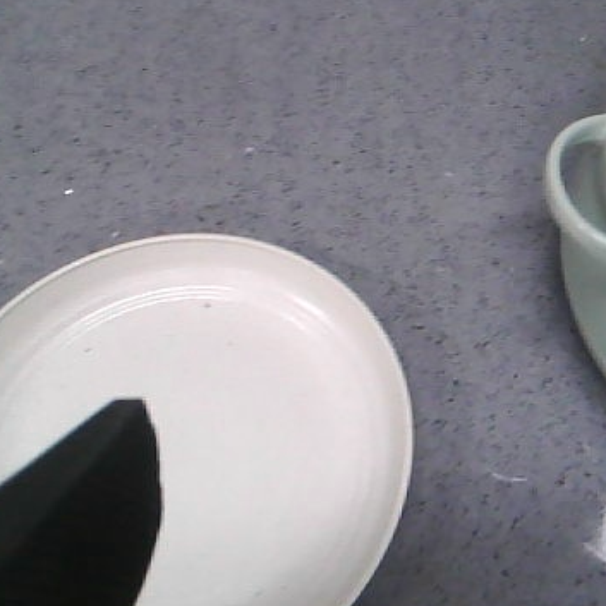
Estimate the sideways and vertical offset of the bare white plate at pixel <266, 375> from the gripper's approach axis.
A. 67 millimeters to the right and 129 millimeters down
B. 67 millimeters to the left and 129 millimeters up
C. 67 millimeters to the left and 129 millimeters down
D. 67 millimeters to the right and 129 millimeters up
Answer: C
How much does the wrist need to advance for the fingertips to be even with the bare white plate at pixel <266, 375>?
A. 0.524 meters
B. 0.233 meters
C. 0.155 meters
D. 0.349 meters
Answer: B
